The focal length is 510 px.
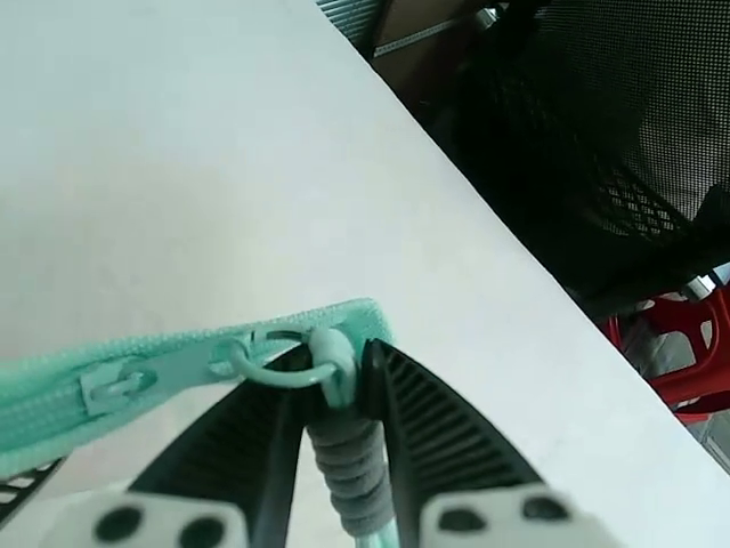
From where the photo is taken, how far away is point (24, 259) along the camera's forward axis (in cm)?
30.5

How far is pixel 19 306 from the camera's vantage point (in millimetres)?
295

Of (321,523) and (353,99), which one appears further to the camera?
(353,99)

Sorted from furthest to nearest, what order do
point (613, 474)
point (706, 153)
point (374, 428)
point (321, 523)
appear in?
point (706, 153)
point (613, 474)
point (321, 523)
point (374, 428)

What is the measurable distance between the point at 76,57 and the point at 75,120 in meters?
0.055

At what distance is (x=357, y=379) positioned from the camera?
0.128 metres

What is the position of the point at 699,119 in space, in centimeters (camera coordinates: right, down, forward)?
(33.2, -15.9, 53.0)

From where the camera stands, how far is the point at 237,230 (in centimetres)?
36.3

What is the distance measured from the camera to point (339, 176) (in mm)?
411

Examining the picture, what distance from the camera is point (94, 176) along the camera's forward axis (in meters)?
0.341

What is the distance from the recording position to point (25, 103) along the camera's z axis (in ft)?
1.124

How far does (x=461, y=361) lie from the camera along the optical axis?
0.386m

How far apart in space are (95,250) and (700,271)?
631 millimetres

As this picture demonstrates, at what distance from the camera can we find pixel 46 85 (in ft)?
1.158

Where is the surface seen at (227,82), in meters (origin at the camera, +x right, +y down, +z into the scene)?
(-0.118, -0.152, 0.409)

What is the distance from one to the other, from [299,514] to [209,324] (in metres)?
0.128

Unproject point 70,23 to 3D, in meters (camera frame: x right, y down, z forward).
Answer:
(-0.226, -0.185, 0.378)

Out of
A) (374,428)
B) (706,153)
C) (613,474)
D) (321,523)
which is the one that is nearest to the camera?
(374,428)

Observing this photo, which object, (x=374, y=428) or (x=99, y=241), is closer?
(x=374, y=428)

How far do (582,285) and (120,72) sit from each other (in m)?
0.611

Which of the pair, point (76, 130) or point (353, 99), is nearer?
point (76, 130)

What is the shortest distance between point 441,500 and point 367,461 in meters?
0.059

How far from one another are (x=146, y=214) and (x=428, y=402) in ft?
0.971
